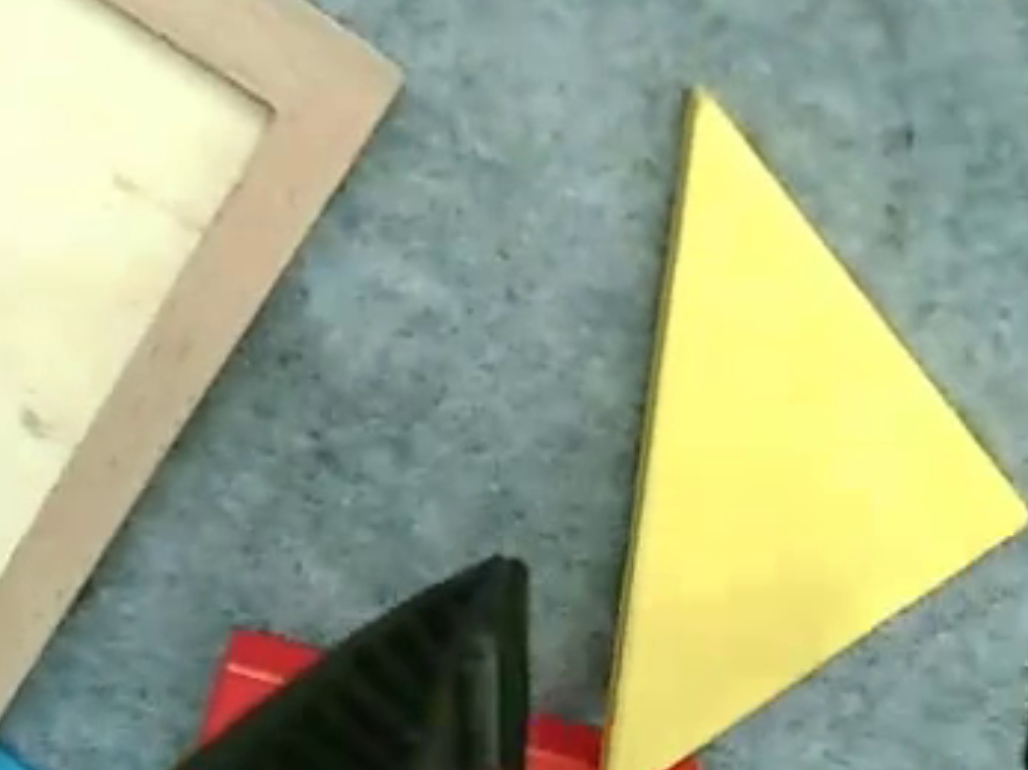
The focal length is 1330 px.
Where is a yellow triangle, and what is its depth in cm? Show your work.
Pixel: (813, 481)
Endpoints: (646, 444), (1013, 492)
Size in pixels = √((1013 − 646)² + (492 − 444)²) = 370 px
Actual size ≈ 4.6 cm
Distance from the camera = focal length × actual size ÷ size in pixels = 1330 × 4.6 ÷ 370 = 16.5 cm
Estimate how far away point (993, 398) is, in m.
0.167
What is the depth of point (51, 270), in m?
0.162
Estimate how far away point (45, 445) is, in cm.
17.2
